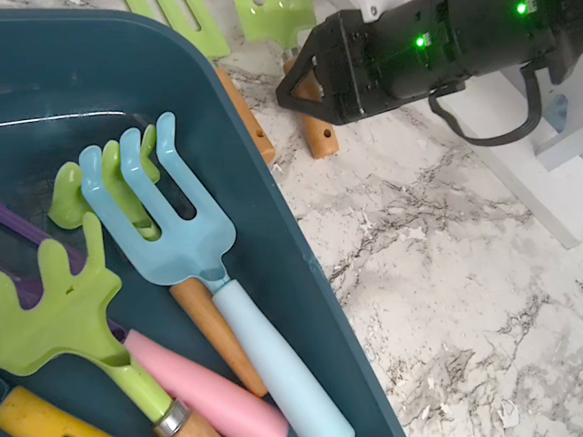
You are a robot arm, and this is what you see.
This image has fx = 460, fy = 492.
Camera-to-spot at (273, 274) range? A rough figure will do.

272 mm

What is the distance between the camera and the spot at (146, 300)? A rough figure will do.

269 mm

Taking the spot at (428, 280) as the closer one, how much farther is the spot at (579, 182)? A rough figure will do.

189 mm

Is the spot at (54, 216) more distant from the camera than 500 mm? True or false?

false

How big is the depth gap between the spot at (554, 160) and the spot at (155, 243)? A rough figure will do.

291 mm

Give the 3D distance separating the spot at (146, 300) and the spot at (54, 216). A rough figure will do.

68 mm

